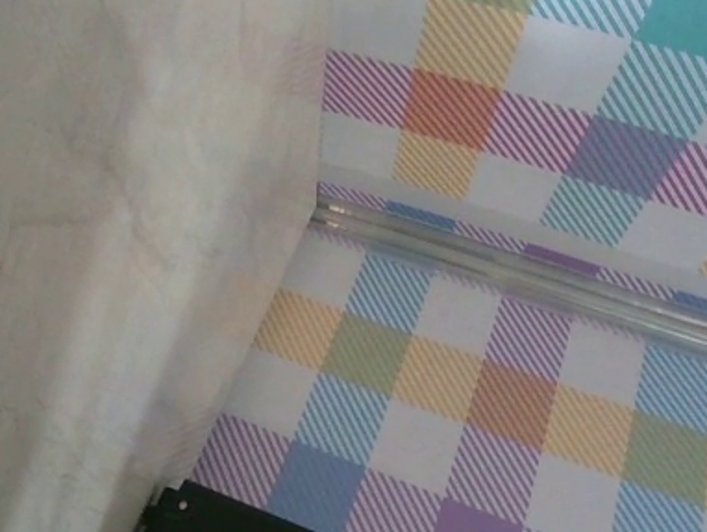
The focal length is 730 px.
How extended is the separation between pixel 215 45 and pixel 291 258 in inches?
20.64

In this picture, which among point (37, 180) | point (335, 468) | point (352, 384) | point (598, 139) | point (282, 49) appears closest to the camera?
point (37, 180)

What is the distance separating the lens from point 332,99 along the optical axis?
800 millimetres

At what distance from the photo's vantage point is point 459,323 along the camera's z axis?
911 millimetres

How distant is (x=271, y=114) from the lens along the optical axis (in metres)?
0.582

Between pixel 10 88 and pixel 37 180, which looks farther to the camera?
pixel 37 180

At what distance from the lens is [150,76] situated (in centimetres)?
35.4

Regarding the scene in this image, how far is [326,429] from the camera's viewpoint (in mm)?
822

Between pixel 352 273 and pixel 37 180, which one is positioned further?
pixel 352 273

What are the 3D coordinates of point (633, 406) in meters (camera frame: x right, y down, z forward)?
(0.323, 0.164, 0.874)

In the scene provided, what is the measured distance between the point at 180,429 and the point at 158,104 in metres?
0.334

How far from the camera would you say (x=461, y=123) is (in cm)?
78.2

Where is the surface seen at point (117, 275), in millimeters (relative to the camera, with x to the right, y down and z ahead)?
(-129, 5, 387)

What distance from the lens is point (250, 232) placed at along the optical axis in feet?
2.098

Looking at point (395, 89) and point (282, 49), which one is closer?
point (282, 49)

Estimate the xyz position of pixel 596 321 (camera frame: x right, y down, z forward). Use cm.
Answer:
(29.6, 7.0, 93.0)

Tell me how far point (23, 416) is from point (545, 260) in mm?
723

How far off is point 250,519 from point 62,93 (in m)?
0.404

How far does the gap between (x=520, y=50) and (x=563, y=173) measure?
0.532 feet

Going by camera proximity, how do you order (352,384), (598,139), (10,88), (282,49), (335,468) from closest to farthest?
1. (10,88)
2. (282,49)
3. (598,139)
4. (335,468)
5. (352,384)

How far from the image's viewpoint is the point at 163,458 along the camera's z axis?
1.941 ft

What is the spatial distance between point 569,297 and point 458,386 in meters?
0.181

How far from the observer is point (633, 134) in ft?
2.398
